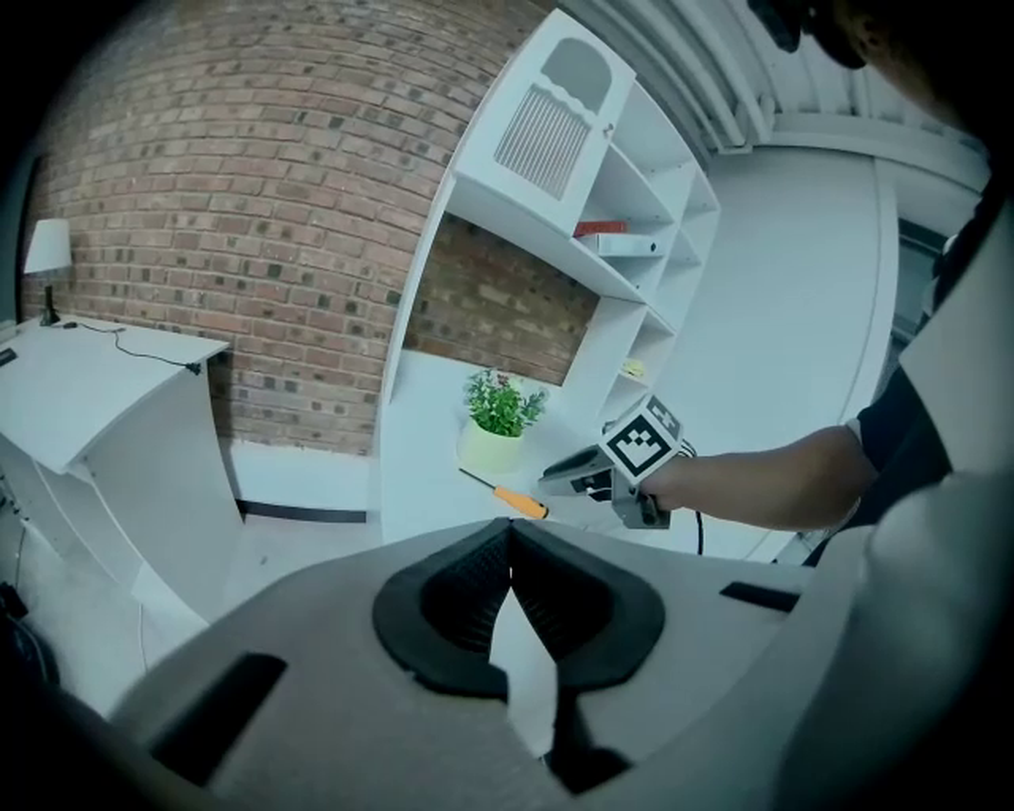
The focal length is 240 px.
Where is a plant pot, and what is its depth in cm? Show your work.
Pixel: (484, 452)
Edge pixels: (458, 440), (516, 462)
Apparent size = √((516 - 458)² + (462 - 440)²) = 62 px
Physical size ≈ 11.9 cm
Depth = focal length · physical size / apparent size = 240 · 11.9 / 62 = 46.1 cm
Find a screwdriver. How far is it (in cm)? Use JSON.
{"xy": [526, 506], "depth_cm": 37.1}
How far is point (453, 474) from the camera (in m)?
0.404
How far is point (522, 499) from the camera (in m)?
0.378
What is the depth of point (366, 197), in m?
0.506
